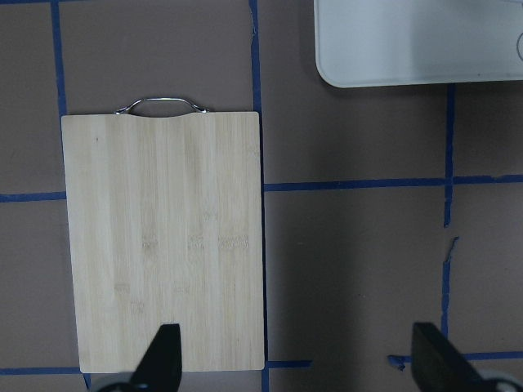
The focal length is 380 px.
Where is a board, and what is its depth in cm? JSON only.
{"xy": [164, 191], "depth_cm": 46.4}
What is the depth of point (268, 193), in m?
0.480
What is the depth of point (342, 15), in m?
0.452
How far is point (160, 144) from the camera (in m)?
0.458
